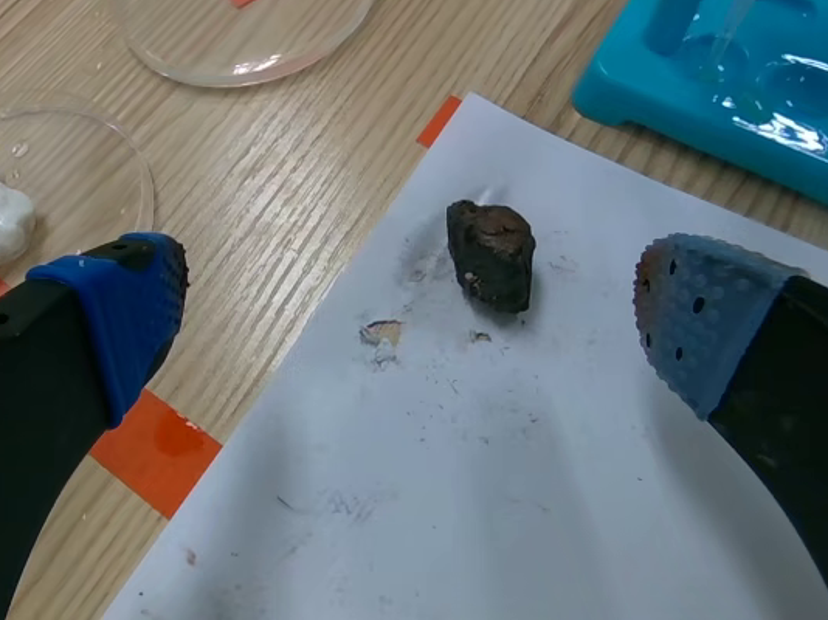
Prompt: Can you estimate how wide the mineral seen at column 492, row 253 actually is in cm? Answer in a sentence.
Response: I'd say 1.9 cm.

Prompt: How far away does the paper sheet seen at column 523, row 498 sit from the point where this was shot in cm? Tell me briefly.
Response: Maybe 13.0 cm.

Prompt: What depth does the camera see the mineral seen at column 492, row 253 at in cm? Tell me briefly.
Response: Roughly 13.3 cm from the viewpoint.

